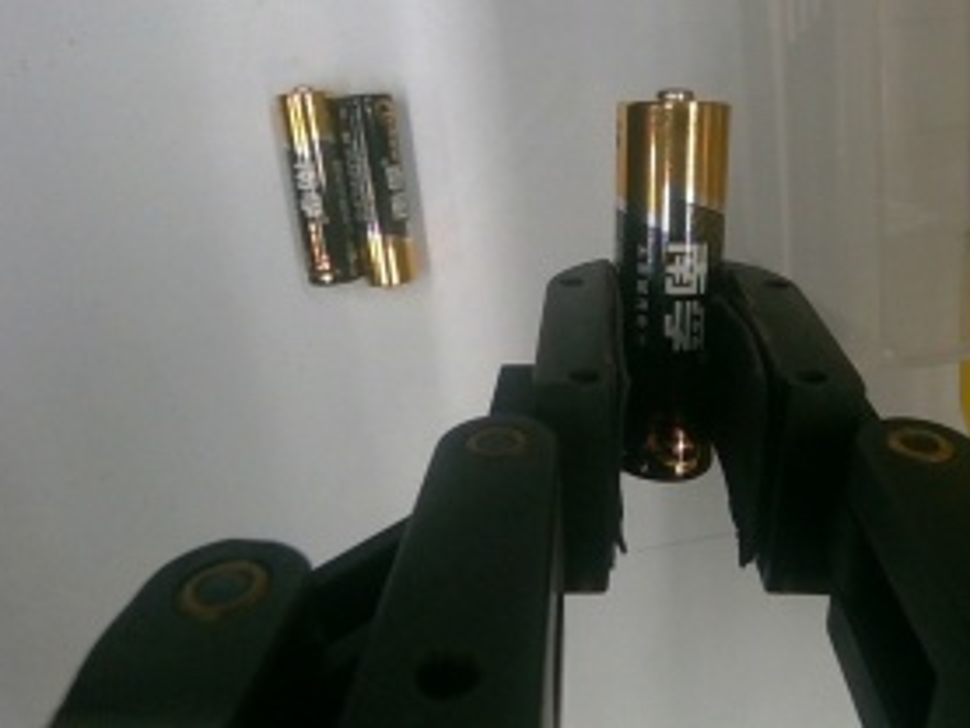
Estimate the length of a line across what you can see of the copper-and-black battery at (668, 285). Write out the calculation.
True size ~ 1.1 cm
Endpoints: (621, 285), (709, 285)
Size in pixels = 709 - 621 = 88 px
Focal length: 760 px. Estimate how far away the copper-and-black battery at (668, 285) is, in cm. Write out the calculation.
Depth = focal length * true size / size in pixels = 760 * 1.1 / 88 = 9.5 cm
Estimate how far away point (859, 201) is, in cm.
22.3
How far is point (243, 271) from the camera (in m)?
0.206
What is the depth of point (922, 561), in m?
0.056
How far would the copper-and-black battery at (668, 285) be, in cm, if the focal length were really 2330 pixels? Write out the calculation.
Depth = focal length * true size / size in pixels = 2330 * 1.1 / 88 = 29.1 cm
